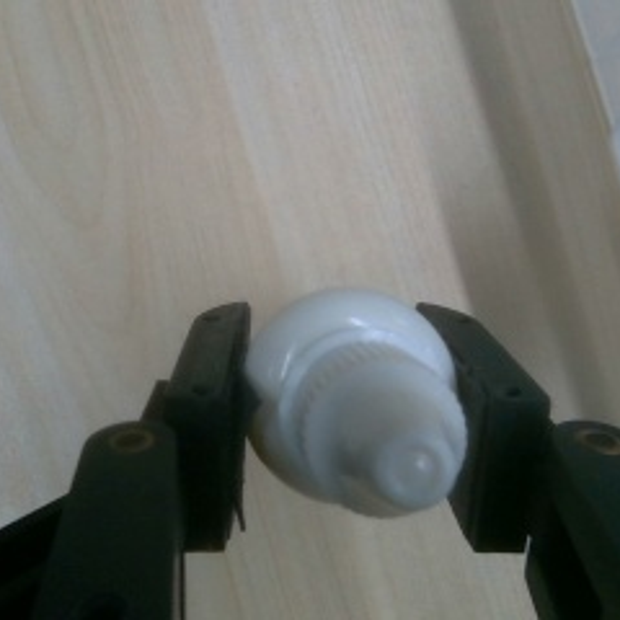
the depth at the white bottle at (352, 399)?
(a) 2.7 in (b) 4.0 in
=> (a)
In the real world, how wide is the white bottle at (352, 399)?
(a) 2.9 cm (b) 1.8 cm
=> (a)
